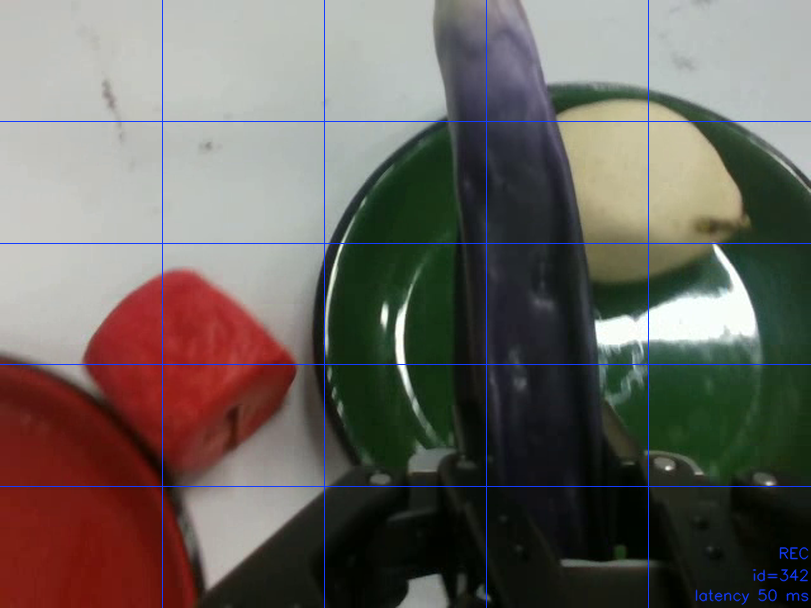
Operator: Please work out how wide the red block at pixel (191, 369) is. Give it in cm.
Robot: 7.5
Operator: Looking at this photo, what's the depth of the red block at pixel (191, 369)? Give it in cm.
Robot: 27.8
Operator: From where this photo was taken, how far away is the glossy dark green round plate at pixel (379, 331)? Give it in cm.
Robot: 32.4
